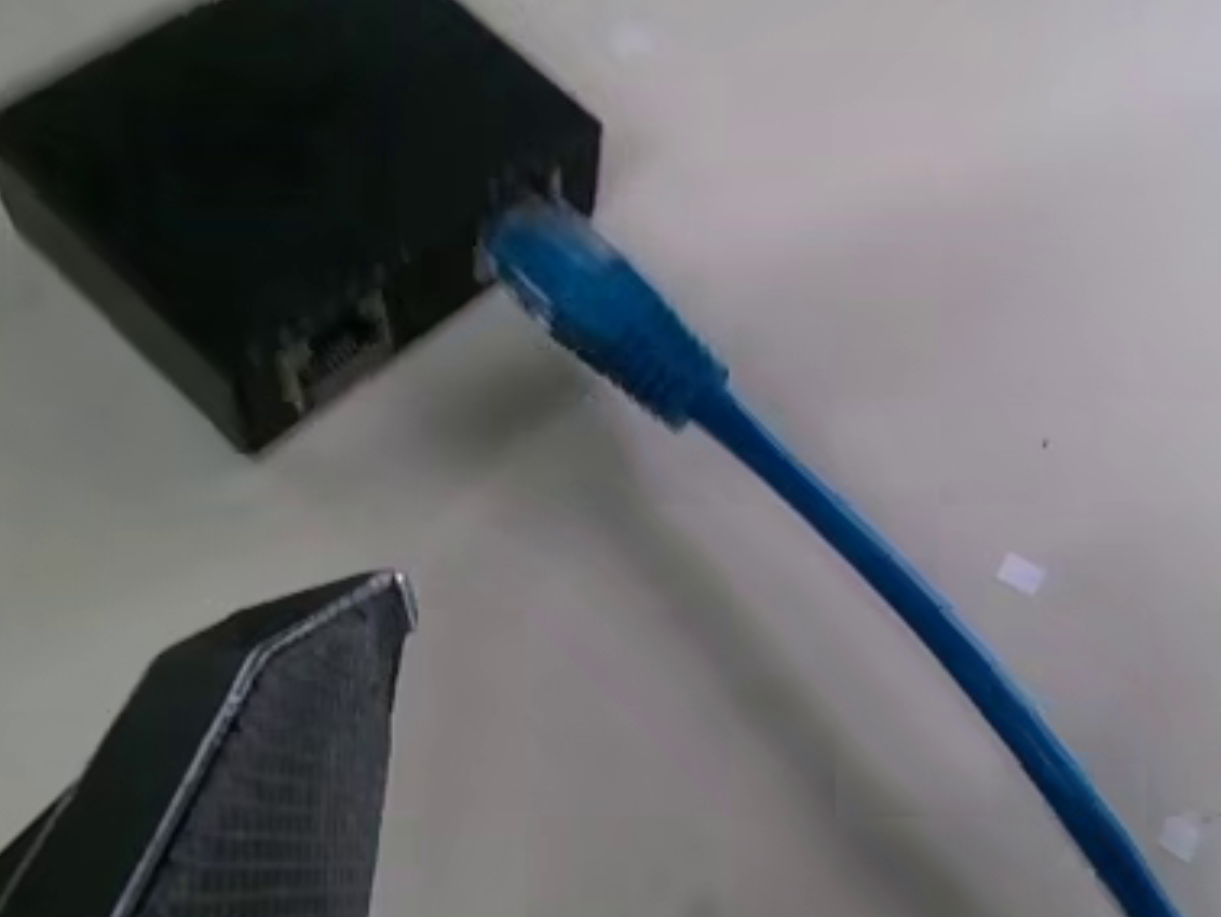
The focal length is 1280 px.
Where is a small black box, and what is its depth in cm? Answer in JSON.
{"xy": [267, 183], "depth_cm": 16.0}
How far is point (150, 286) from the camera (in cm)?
15.1
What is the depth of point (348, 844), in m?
0.088
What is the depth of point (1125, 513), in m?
0.176
